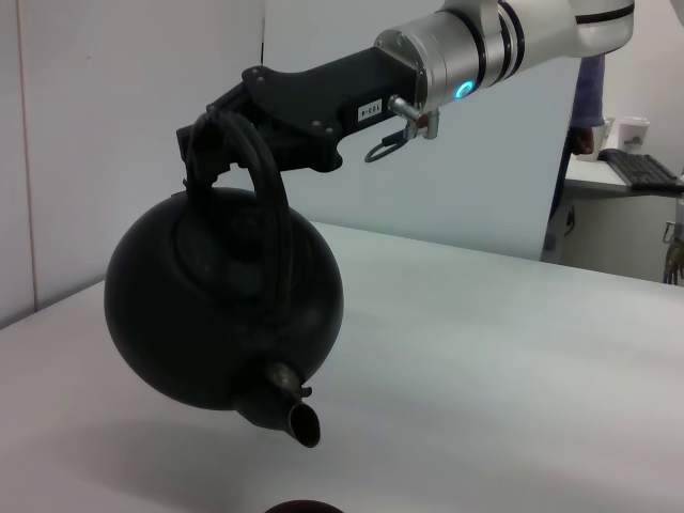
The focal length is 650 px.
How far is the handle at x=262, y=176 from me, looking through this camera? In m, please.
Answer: ~0.314 metres
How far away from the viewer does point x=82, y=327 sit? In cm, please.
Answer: ~54.9 centimetres
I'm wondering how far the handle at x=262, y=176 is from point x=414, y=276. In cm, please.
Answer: ~44.0 centimetres
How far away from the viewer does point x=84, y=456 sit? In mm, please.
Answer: ~389 millimetres
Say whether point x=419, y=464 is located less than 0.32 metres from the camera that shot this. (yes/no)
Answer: no
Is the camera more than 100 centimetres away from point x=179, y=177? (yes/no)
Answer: no
